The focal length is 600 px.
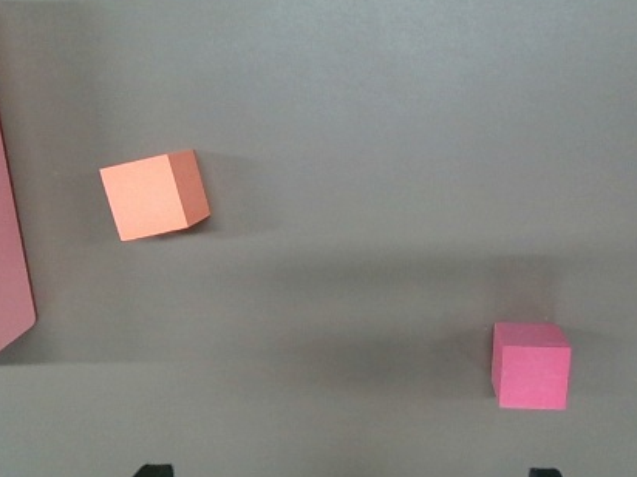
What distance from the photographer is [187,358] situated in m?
0.607

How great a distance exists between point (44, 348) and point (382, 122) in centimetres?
40.3

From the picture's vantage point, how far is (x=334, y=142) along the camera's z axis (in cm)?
53.9

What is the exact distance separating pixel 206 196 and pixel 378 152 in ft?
0.536

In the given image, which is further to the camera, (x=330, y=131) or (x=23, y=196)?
(x=23, y=196)

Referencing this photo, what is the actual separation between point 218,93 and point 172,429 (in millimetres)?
340

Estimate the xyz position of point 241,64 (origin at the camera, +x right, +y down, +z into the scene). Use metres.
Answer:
(-0.065, -0.152, 0.537)

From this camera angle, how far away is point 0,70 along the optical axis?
1.872 feet

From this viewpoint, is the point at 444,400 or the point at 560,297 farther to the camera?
the point at 444,400

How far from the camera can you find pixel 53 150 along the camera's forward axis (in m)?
0.580

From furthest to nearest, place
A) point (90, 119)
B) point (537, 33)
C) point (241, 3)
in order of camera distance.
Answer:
point (90, 119), point (241, 3), point (537, 33)

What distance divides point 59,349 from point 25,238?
0.376ft

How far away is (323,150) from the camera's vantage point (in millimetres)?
542

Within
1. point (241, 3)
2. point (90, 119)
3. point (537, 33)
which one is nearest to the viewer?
point (537, 33)

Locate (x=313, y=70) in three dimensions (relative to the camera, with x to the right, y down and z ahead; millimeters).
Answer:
(-3, -146, 528)

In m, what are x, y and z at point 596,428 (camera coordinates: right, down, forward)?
(0.275, 0.189, 0.560)

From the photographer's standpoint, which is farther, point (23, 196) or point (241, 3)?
point (23, 196)

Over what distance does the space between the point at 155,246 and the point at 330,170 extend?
182 millimetres

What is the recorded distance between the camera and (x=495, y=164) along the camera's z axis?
1.710 feet

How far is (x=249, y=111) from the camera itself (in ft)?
1.786

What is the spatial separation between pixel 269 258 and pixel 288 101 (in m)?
0.145

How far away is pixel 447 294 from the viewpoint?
1.815 feet

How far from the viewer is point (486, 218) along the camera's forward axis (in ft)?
1.747
